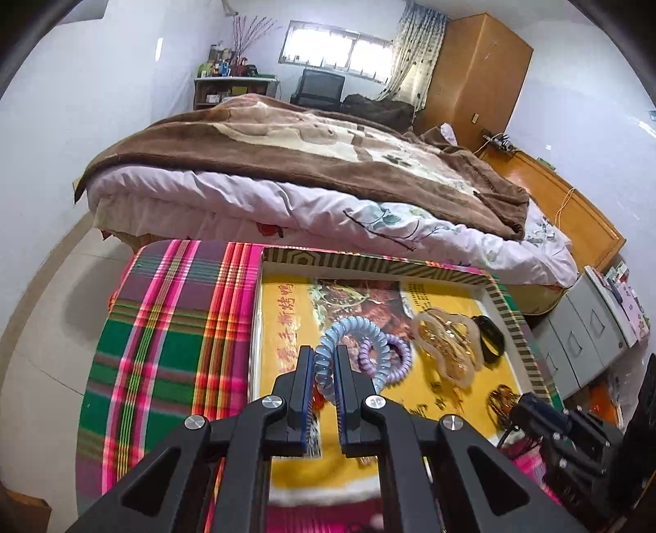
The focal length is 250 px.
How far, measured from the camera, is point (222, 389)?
0.18 meters

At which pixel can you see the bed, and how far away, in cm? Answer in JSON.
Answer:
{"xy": [286, 164], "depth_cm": 60.7}

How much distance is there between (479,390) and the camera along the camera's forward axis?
0.23 metres

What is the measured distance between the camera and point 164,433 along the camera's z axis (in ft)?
0.46

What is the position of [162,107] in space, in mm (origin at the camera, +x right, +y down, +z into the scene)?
(-1222, -1350, 1228)

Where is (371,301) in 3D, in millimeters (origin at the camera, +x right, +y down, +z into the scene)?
(52, 17, 281)

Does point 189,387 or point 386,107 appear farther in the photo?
point 386,107

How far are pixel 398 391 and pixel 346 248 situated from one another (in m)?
0.41

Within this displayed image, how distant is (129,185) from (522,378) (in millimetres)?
816

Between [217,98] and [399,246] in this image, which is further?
[217,98]

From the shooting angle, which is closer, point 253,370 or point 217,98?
point 253,370

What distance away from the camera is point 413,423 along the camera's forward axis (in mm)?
67

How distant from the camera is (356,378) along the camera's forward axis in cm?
9.8

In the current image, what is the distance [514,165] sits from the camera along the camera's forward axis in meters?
1.35

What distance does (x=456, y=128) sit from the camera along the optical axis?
61.31 inches

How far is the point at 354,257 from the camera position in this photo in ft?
0.92

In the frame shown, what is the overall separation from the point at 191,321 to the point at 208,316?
18 mm

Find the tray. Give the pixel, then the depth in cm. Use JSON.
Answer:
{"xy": [369, 263], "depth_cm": 28.8}

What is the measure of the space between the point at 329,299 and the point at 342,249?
1.057 feet
